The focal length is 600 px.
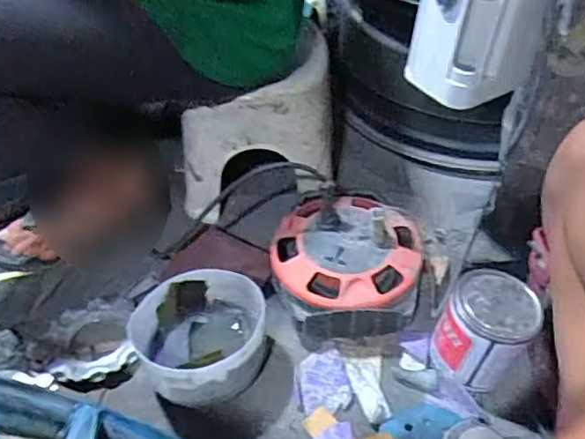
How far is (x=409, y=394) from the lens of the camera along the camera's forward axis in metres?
0.743

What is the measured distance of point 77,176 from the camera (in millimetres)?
891

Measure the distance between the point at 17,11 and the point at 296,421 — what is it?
570 mm

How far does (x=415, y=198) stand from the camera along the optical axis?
3.153 ft

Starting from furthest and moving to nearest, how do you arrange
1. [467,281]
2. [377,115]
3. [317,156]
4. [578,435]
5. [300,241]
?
[377,115], [317,156], [300,241], [467,281], [578,435]

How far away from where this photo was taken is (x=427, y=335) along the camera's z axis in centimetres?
77.2

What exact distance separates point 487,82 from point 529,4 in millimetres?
94

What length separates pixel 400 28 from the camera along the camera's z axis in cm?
91.2

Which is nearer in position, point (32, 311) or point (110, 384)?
point (110, 384)

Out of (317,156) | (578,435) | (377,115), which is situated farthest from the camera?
(377,115)

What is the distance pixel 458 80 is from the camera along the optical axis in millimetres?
647

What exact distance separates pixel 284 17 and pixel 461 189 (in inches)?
18.04

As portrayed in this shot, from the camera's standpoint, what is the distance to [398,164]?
1.036m

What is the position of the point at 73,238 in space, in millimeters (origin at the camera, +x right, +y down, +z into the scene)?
(-324, 28, 897)

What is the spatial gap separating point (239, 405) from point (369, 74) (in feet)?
1.948

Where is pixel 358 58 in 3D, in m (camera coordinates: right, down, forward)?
(0.114, -0.278, 1.033)

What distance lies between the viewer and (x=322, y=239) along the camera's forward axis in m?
0.801

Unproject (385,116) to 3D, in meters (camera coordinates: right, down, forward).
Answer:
(0.163, -0.179, 1.044)

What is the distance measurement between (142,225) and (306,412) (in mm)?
393

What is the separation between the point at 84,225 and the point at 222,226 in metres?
0.207

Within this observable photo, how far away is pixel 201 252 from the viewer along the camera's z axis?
0.840 metres

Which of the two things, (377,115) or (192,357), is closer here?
(192,357)

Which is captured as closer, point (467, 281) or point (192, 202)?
point (467, 281)
